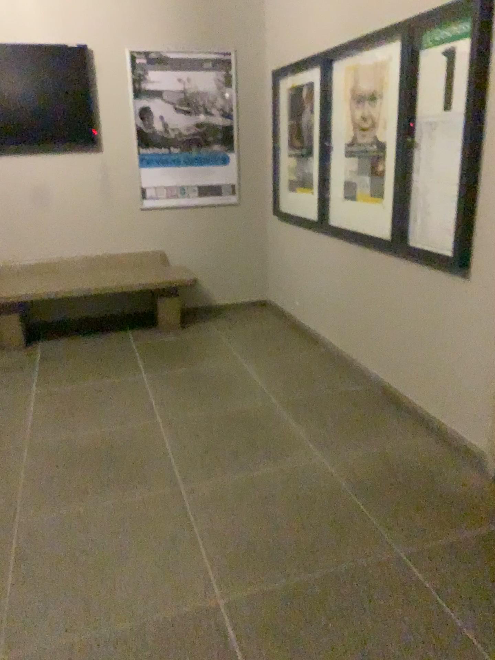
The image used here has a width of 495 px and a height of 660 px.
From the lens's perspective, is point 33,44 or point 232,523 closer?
point 232,523

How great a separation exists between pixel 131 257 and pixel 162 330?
0.74 metres

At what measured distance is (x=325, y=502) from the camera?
2330 millimetres

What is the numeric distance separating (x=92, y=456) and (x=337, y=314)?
1927 mm

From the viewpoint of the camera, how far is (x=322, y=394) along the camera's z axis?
332cm

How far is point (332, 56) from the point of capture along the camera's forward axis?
3467mm

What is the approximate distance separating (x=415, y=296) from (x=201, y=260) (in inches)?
94.7

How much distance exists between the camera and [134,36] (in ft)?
14.2

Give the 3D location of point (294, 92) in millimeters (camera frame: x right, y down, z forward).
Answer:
(352, -1705, 4105)

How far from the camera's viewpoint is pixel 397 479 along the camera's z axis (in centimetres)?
247

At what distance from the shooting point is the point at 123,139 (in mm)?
4492

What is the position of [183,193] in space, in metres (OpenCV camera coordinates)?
(-0.54, -1.11, 4.75)

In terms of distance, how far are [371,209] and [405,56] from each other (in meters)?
0.82

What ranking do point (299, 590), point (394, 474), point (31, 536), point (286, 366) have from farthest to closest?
1. point (286, 366)
2. point (394, 474)
3. point (31, 536)
4. point (299, 590)

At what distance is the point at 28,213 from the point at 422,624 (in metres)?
3.98

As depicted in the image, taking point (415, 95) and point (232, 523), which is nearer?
point (232, 523)

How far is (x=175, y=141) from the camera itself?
461 centimetres

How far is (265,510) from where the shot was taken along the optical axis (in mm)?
2293

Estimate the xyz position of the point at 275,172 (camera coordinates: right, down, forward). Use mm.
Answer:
(247, -1261, 4652)

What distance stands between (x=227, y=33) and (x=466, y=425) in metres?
3.66

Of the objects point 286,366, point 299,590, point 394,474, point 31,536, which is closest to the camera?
point 299,590

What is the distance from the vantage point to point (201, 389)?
3.43 metres

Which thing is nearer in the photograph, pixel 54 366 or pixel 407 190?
pixel 407 190
